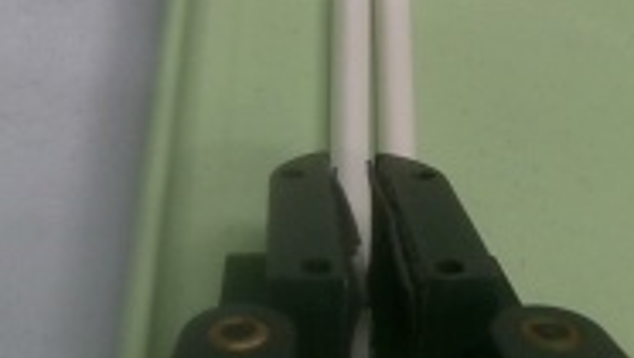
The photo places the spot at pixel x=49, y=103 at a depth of 0.114 m.
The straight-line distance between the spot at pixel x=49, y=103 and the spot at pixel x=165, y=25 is 0.027 m.
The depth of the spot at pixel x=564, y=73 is 0.173 m.
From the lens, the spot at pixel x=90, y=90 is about 0.118 m away.
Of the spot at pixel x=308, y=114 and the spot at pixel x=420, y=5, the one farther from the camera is the spot at pixel x=420, y=5.
